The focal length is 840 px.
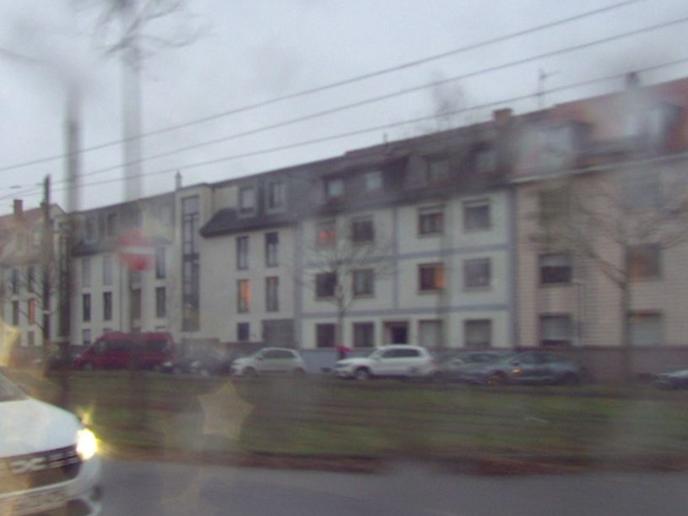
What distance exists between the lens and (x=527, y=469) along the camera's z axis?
860 centimetres

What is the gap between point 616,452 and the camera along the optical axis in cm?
916

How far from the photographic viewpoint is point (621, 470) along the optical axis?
8.74m

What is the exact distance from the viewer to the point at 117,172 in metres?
11.3

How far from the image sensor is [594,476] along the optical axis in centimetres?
860

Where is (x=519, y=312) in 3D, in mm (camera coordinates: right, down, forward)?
(8673, 2708, 43100)

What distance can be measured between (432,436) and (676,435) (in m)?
3.48

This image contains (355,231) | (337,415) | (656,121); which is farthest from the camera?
(355,231)

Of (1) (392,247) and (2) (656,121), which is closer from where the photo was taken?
(2) (656,121)

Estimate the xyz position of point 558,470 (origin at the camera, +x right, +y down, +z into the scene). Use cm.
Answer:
(216, 211, 869)

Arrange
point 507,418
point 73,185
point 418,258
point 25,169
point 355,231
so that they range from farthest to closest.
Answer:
point 418,258 → point 355,231 → point 507,418 → point 73,185 → point 25,169

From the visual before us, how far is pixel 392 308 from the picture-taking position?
157ft

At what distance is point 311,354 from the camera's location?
5134 centimetres

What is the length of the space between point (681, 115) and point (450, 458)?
4.33 m

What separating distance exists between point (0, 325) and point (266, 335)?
34087 millimetres

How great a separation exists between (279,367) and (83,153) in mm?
29407

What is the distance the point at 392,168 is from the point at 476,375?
21.6 m

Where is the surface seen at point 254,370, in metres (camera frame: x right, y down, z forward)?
(-4.26, 5.19, 39.42)

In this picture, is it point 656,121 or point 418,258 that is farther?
point 418,258

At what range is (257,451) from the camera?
951cm

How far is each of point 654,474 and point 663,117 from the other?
12.1 ft

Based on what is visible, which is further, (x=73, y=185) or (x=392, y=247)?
(x=392, y=247)

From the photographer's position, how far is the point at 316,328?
5132cm
